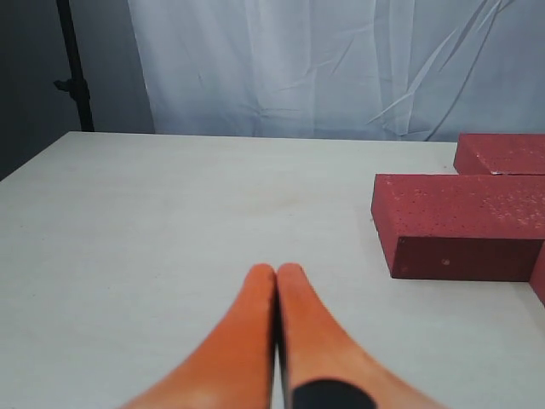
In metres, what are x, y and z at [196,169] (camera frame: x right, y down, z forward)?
(-0.106, -0.022, 0.599)

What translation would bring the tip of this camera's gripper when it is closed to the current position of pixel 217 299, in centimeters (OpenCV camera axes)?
(-4.9, 7.0, 25.6)

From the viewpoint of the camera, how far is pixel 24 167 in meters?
0.605

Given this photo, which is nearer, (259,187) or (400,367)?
(400,367)

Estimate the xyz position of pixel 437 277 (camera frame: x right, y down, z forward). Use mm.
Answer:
(156, 86, 396)

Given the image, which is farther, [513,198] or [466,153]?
[466,153]

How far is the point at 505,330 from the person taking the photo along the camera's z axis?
346 millimetres

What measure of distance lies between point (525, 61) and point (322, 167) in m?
0.336

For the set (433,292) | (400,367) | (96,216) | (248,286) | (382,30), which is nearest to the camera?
(248,286)

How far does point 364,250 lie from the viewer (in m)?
0.436

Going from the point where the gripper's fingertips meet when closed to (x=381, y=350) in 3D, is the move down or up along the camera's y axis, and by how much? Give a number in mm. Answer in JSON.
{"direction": "down", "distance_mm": 96}

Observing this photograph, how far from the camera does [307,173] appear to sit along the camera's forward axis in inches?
23.10

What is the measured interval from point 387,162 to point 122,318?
1.372ft

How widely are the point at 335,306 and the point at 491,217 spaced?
17.4cm

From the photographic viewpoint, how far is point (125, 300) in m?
0.376

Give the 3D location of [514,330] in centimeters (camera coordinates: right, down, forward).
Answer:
(19.9, 11.8, 34.6)

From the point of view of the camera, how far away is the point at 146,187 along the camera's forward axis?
1.821 feet

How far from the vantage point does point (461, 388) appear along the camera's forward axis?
11.80 inches

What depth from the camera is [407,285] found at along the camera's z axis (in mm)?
390

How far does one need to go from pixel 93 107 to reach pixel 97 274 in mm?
461

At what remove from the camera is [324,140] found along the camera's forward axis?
2.259 ft

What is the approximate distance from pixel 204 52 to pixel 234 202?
28.4 centimetres

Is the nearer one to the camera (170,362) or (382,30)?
(170,362)

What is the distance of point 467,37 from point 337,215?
0.344 meters

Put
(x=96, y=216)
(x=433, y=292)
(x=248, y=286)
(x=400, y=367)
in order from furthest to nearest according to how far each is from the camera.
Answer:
1. (x=96, y=216)
2. (x=433, y=292)
3. (x=400, y=367)
4. (x=248, y=286)

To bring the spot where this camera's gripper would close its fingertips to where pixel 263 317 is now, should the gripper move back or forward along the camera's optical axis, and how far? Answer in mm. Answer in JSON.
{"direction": "back", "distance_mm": 33}

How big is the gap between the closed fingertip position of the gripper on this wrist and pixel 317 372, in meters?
0.053
